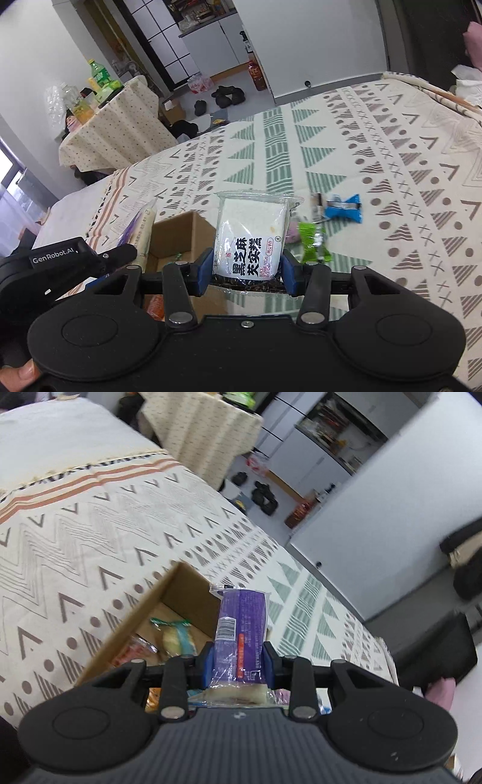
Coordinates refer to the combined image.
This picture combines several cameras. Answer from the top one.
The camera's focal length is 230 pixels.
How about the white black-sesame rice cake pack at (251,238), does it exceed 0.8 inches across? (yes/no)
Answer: yes
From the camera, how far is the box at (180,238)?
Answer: 14.1 inches
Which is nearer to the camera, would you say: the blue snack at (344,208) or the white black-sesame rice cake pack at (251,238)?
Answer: the white black-sesame rice cake pack
